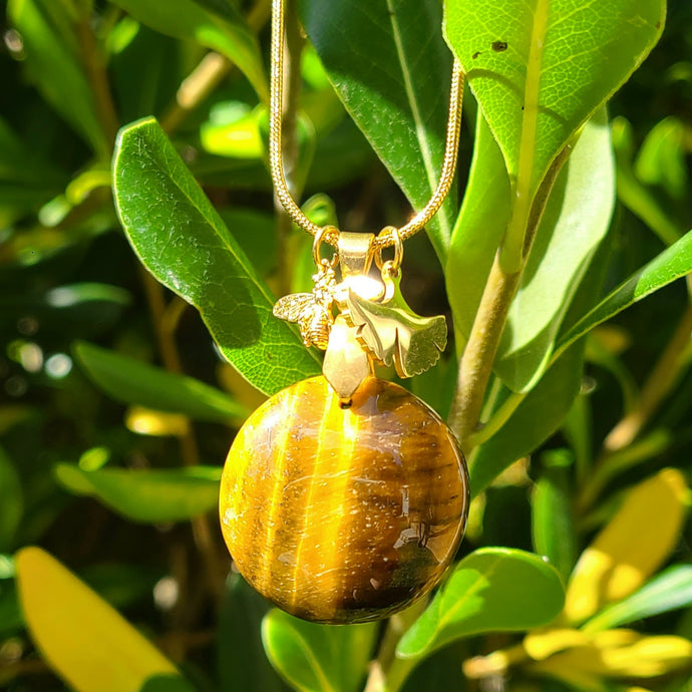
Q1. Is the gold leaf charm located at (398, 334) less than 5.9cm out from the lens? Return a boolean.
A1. False

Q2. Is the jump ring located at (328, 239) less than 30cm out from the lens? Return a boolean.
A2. True

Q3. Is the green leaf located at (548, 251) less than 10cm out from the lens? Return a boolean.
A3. False

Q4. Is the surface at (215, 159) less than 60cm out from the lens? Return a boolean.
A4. True

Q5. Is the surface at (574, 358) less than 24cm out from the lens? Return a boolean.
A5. True

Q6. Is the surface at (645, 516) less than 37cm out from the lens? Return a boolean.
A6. True

